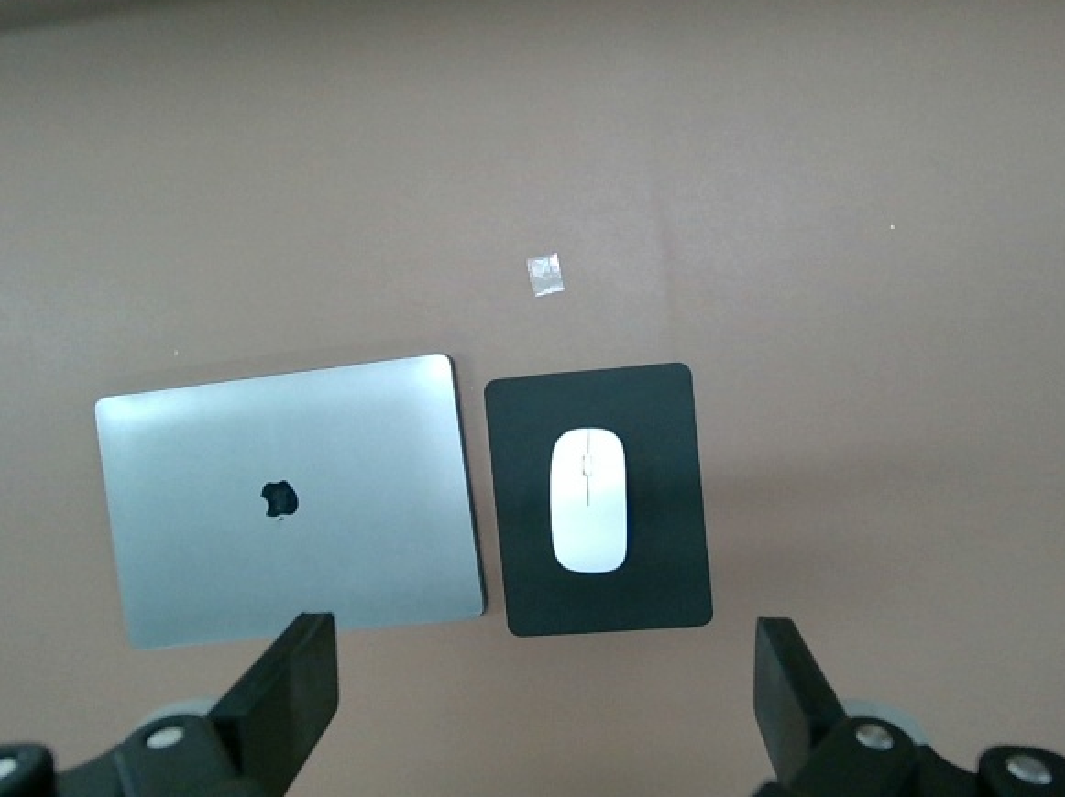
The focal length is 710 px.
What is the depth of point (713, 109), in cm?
53.6
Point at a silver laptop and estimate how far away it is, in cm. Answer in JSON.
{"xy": [270, 499], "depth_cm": 56.9}
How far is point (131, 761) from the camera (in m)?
0.101
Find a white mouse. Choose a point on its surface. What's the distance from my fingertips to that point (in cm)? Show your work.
Where the fingertips would meet: at (547, 633), depth ~ 16.4 cm
White mouse: at (589, 468), depth ~ 53.6 cm
Forward = object depth - fingertip depth = 53.6 - 16.4 = 37.2 cm
Right of the fingertips ~ 0.8 cm
Down from the fingertips ~ 1.5 cm
Total distance = sqrt(forward**2 + right**2 + down**2) = sqrt(37.2**2 + 0.8**2 + 1.5**2) = 37.2 cm
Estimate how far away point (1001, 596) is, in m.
0.533
